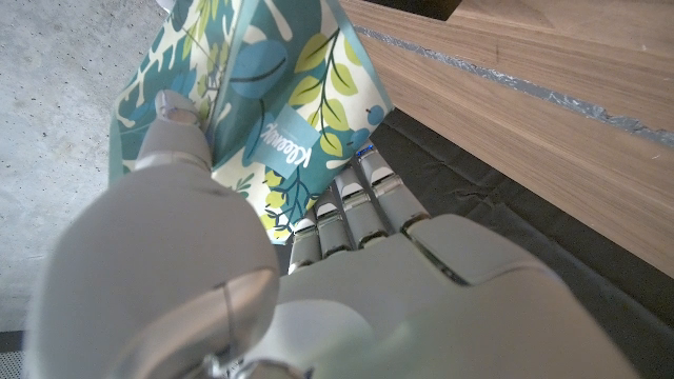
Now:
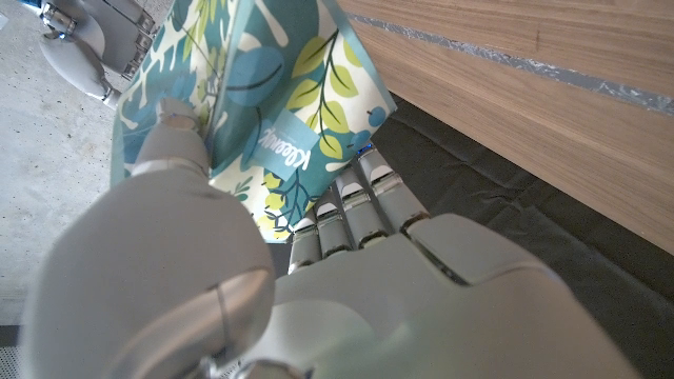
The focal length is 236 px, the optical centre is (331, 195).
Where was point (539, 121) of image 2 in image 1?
[504, 125]
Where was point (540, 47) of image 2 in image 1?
[500, 60]
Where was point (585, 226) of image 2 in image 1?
[546, 220]
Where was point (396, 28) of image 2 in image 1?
[377, 35]
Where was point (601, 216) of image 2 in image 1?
[560, 211]
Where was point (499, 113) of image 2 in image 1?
[470, 116]
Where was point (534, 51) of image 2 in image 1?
[495, 62]
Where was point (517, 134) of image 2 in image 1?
[487, 136]
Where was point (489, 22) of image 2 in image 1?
[457, 35]
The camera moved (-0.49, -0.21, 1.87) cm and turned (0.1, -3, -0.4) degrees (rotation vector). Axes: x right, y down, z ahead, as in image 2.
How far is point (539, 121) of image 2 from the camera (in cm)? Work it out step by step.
In image 1: (504, 125)
Lens distortion: small
With the camera's turn undone = (504, 125) rotated by (-0.1, 3, 0.4) degrees = (524, 124)
Disparity in x = 524 - 539 = -15 px
Pixels from centre = 524 - 331 = 193 px
Depth = (focal length * move right - pixels from centre * move ahead) / disparity = (236 * (-0.49) - 193 * 1.87) / (-15) = (-115.64 - 360.91) / (-15) = -476.55 / (-15) = 31.8 cm
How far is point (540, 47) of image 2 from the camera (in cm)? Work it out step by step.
In image 1: (500, 60)
Lens distortion: small, but non-square pixels can throw off triangulation
Estimated depth ≈ 23.8 cm
